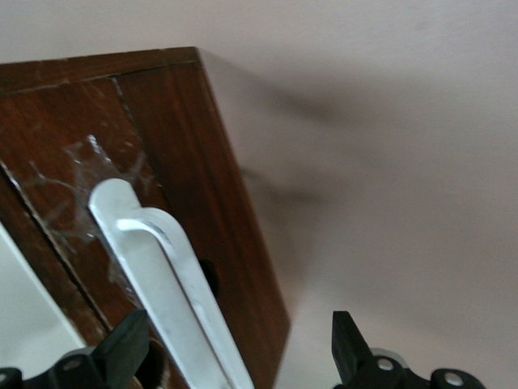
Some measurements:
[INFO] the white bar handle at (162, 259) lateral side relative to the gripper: left
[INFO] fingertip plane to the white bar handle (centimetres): 3.8
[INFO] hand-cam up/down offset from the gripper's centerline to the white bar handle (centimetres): up by 0.8
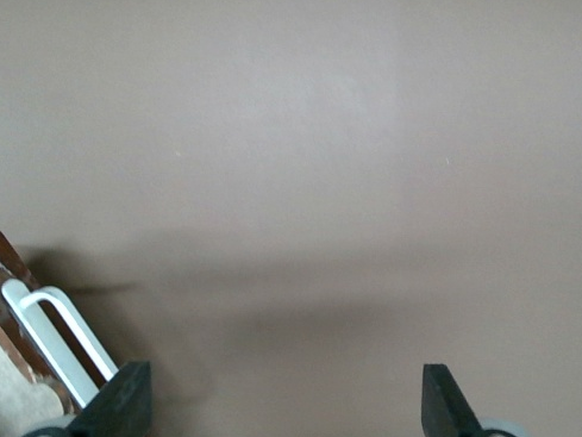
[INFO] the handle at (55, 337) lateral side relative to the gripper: left
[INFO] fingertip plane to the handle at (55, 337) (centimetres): 24.5
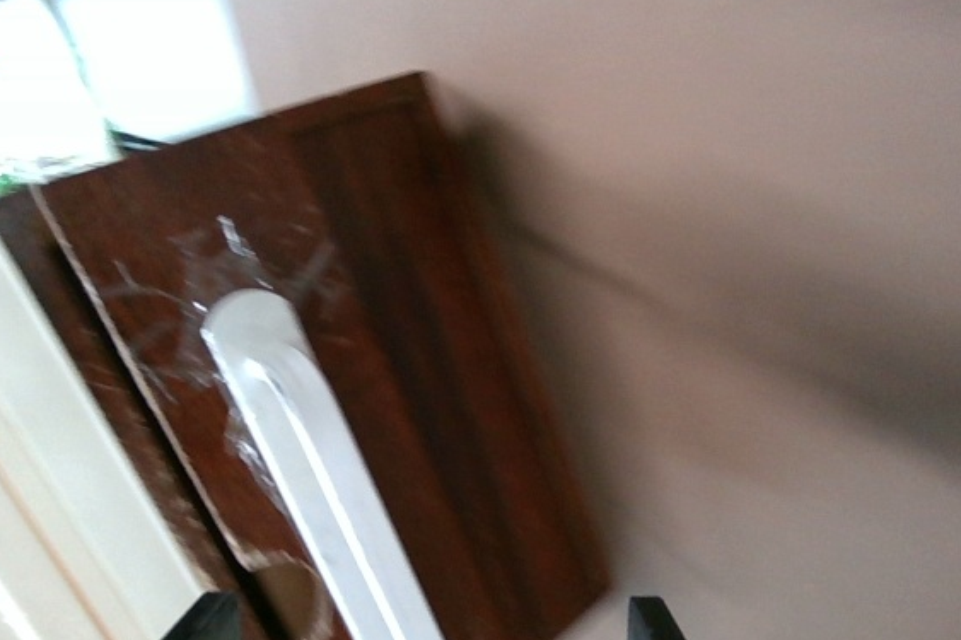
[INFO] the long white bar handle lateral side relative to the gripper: left
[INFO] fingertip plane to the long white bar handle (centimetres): 8.7
